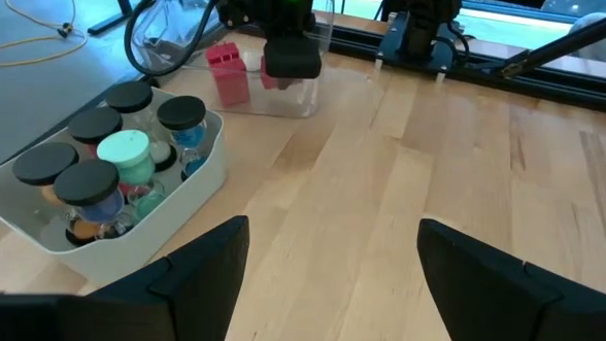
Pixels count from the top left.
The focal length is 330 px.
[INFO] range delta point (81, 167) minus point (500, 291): 20.5 cm
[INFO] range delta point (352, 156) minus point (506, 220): 6.6 cm
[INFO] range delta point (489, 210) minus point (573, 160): -6.2 cm
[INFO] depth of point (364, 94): 53.6 cm
